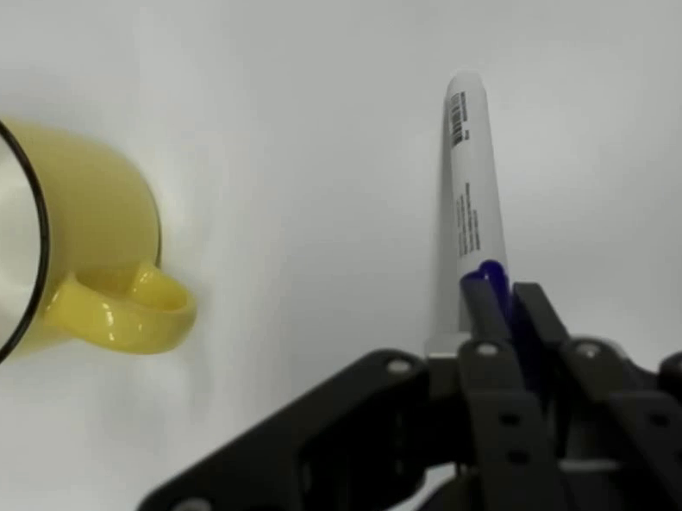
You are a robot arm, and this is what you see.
**Question:** Tell which is farther away: the surface at column 559, row 336 or the surface at column 203, row 115.
**Answer:** The surface at column 203, row 115.

**Question:** Guess how far the surface at column 84, row 67 is from the lens.
**Answer:** 28.3 centimeters.

**Question:** what is distance of the surface at column 399, row 220 to the camera
**Answer:** 26.1 centimeters.

**Question:** Please verify whether the lens is less than 60 centimeters from the surface at column 90, row 99. Reply YES or NO.
**Answer:** YES.

**Question:** What's the camera's distance to the surface at column 280, row 404?
**Answer:** 27.5 centimeters.

**Question:** For this image, determine the depth of the surface at column 79, row 496.
**Answer:** 29.4 centimeters.

